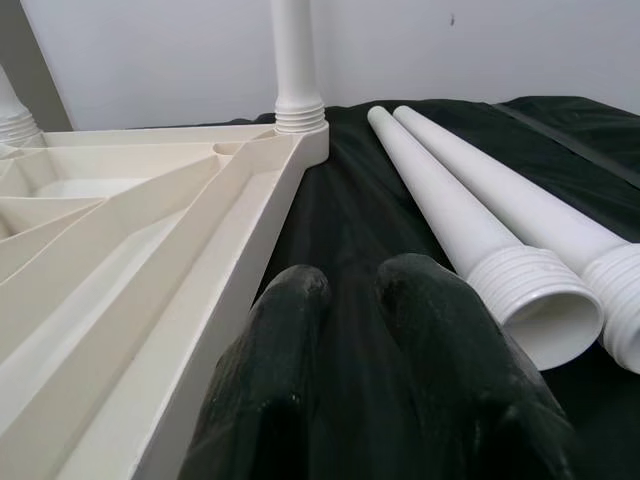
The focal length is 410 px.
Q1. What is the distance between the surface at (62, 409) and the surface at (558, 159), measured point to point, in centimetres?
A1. 35.6 centimetres.

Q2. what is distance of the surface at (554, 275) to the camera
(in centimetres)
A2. 13.6 centimetres.

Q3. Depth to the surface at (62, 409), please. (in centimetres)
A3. 12.9 centimetres.

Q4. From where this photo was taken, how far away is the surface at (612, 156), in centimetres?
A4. 31.7 centimetres.

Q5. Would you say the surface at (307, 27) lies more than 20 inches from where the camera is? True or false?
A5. False.

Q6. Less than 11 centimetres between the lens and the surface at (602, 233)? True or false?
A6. False.

